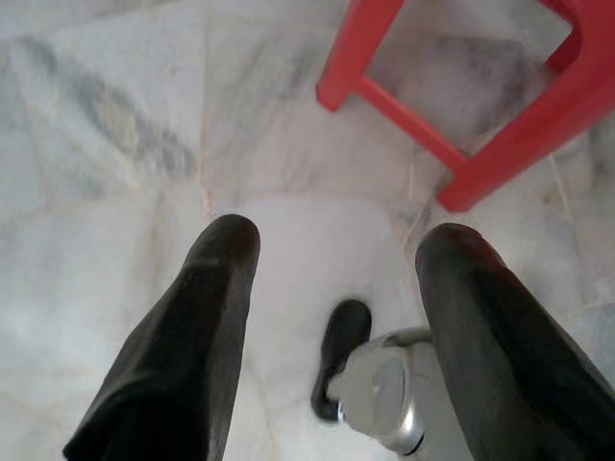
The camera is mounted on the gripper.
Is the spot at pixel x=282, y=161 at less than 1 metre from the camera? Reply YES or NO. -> YES
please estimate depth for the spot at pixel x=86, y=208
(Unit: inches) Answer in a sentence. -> The spot at pixel x=86, y=208 lies at roughly 25.8 inches from the camera.
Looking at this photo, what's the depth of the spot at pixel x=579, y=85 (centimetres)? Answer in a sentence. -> The range from the camera to the spot at pixel x=579, y=85 is 34.9 centimetres.
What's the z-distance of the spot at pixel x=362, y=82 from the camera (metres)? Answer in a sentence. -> In this image, the depth of the spot at pixel x=362, y=82 is roughly 0.563 metres.
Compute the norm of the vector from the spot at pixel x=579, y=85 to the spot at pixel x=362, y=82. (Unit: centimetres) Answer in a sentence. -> Measured in 3D, the distance from the spot at pixel x=579, y=85 to the spot at pixel x=362, y=82 is 28.5 centimetres.
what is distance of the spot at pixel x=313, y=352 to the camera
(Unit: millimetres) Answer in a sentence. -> From the lens, the spot at pixel x=313, y=352 is about 643 millimetres away.
